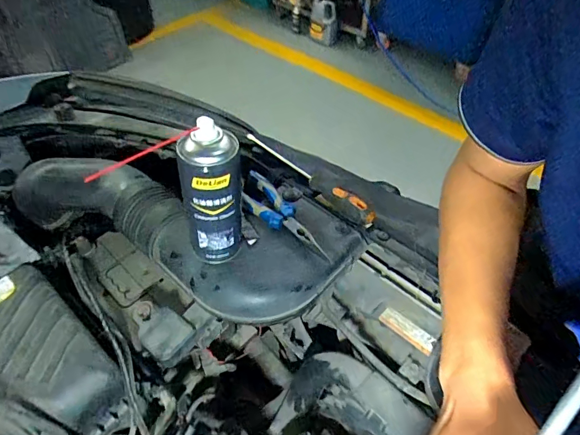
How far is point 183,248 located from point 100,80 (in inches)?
14.47

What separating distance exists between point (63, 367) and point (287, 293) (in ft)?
0.904

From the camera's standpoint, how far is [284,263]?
505 millimetres

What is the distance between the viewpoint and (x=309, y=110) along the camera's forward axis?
1.334 m

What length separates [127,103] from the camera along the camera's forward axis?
67.5 centimetres

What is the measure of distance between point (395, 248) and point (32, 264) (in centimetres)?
51.8

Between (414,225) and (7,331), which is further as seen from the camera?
(414,225)

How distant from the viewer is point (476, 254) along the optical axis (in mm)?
397

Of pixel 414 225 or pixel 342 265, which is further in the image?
pixel 414 225

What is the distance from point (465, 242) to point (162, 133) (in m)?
0.502

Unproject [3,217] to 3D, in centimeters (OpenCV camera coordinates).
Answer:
(-42.8, 0.0, 59.5)

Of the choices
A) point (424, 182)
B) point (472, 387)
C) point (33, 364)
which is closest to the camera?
point (472, 387)

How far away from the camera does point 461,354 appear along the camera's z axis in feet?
1.172

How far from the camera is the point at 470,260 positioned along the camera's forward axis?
0.400 m

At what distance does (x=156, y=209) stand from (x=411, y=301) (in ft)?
1.241

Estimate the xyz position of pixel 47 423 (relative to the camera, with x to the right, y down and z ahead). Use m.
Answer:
(-0.267, 0.227, 0.442)

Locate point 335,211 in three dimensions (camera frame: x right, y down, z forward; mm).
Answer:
(64, -8, 571)

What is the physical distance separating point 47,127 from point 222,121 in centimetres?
28.7

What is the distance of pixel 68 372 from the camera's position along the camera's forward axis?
467mm

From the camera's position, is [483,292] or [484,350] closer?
[484,350]

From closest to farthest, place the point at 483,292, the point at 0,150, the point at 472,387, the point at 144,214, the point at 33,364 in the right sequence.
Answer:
the point at 472,387
the point at 483,292
the point at 33,364
the point at 144,214
the point at 0,150

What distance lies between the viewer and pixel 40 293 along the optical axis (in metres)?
0.537

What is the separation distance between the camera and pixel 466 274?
0.398 meters
